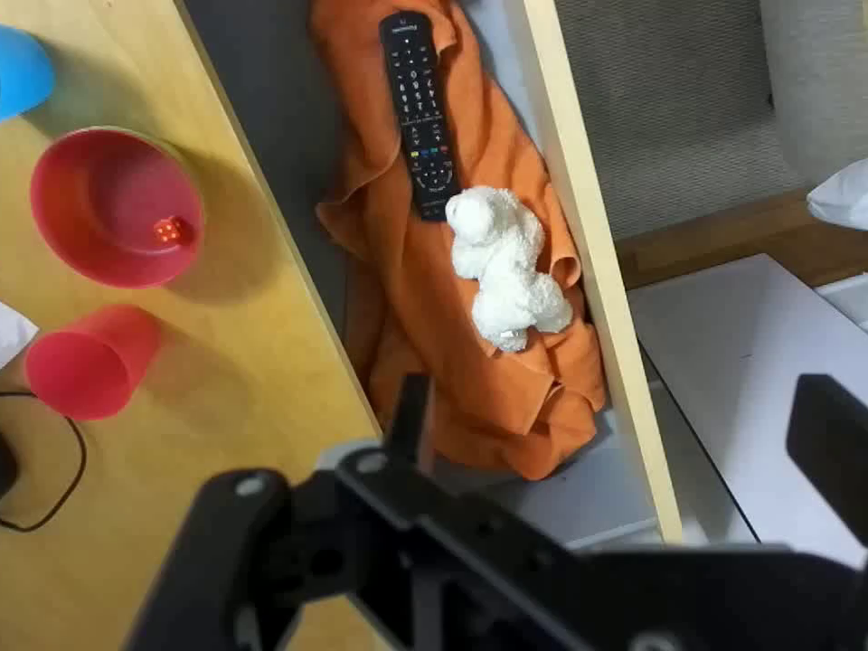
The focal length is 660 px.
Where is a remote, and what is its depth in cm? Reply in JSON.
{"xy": [404, 28], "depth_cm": 66.8}
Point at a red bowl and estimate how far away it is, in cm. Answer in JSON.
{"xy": [115, 200], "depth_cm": 52.4}
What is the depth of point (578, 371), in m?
0.807
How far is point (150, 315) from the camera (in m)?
0.572
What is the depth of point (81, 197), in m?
0.518
